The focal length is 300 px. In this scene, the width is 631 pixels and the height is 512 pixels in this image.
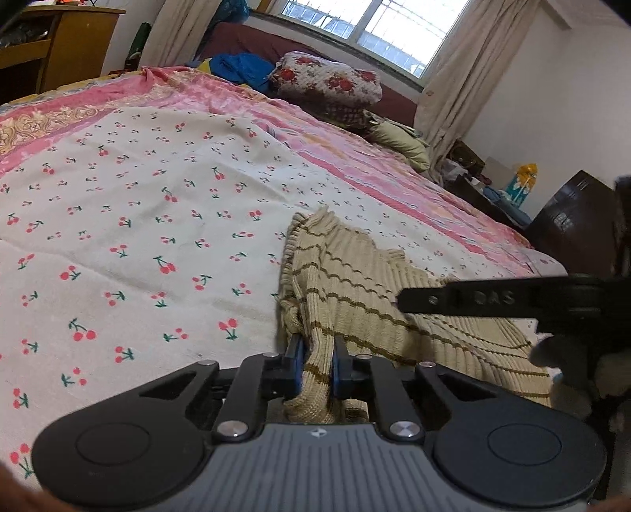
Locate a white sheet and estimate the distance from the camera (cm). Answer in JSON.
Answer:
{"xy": [130, 236], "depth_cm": 18.3}

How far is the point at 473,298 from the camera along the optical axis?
0.135 m

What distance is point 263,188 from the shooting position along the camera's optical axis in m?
0.326

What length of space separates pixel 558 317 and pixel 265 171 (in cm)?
36.5

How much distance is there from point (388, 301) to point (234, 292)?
0.108 meters

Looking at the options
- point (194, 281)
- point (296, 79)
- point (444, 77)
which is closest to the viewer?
point (194, 281)

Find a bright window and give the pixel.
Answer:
[370,28]

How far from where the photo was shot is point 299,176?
1.332 ft

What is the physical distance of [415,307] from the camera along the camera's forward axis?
0.568 ft

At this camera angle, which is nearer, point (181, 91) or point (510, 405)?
point (510, 405)

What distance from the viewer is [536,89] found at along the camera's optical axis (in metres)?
1.386

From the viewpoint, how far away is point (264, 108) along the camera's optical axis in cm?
71.8

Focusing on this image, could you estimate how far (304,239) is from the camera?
0.234 metres

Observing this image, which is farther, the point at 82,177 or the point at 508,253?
the point at 508,253

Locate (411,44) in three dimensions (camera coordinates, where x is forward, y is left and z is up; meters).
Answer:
(1.695, -0.729, 1.810)

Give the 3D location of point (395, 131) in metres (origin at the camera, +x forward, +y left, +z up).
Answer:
(1.410, -0.416, 0.770)

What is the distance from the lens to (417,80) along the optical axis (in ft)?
5.657

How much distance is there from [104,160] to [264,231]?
204mm

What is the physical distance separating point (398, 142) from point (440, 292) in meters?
1.513
